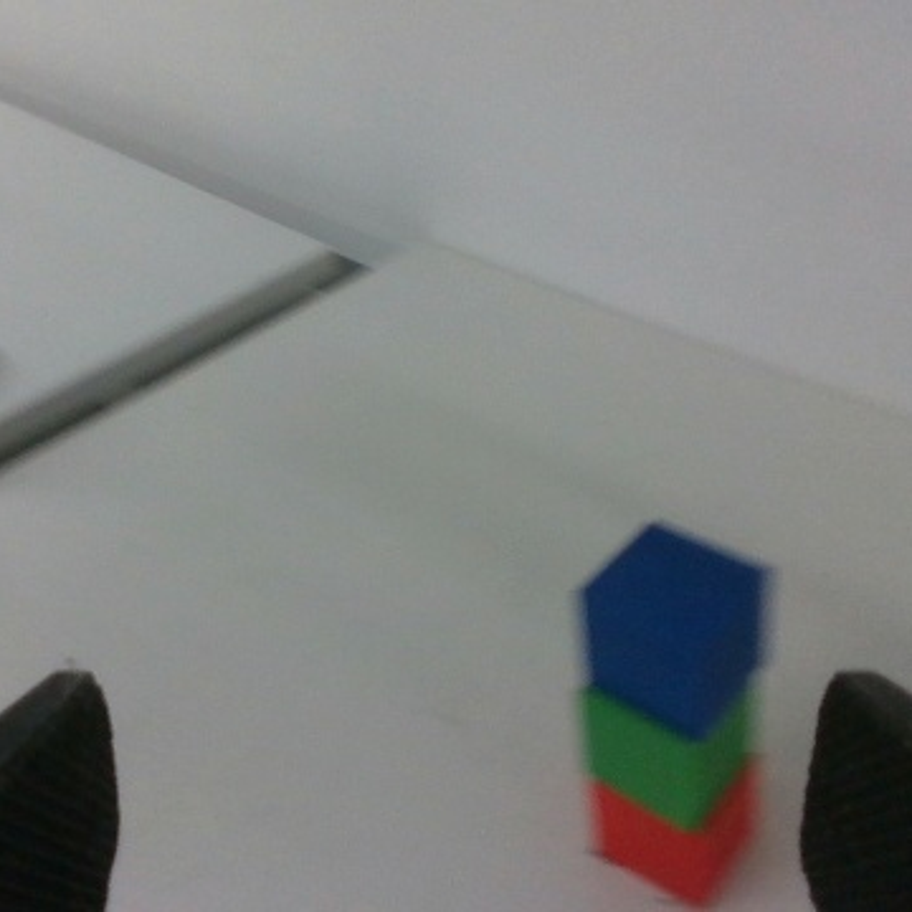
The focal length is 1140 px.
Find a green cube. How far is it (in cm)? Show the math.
Position in the image: (672, 771)
Edge pixels: (589, 758), (743, 758)
Apparent size = 743 − 589 = 154 px
True size ≈ 5.9 cm
Depth = focal length × true size / apparent size = 1140 × 5.9 / 154 = 43.7 cm
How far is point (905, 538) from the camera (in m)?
0.64
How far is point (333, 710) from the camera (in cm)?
57.5
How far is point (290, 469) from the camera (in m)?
0.74
